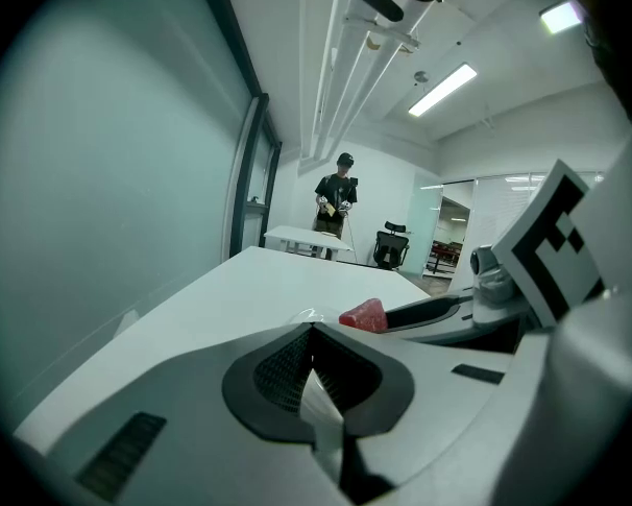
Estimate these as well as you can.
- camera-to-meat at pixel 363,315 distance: 0.13 m
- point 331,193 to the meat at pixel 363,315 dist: 1.90 m
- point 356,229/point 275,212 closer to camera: Point 275,212
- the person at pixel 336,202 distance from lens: 1.86 m
